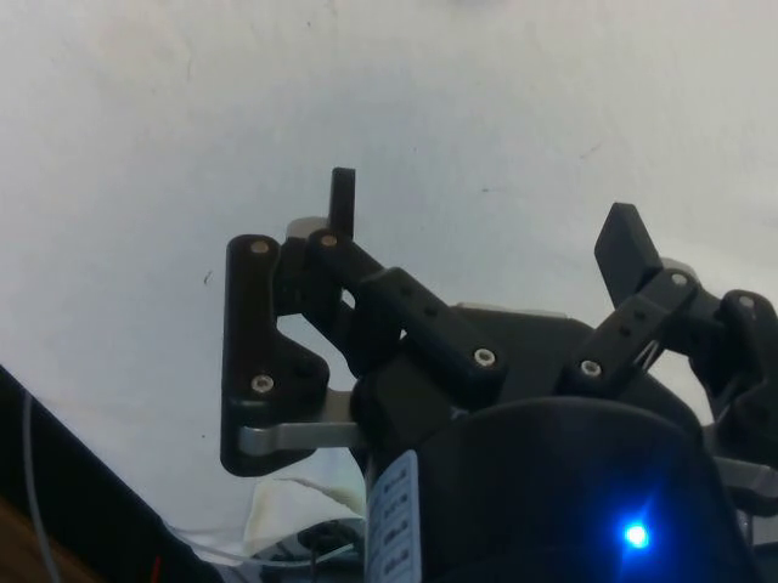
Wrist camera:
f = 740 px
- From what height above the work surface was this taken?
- 16.9 in
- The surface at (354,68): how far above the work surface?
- 0.0 in
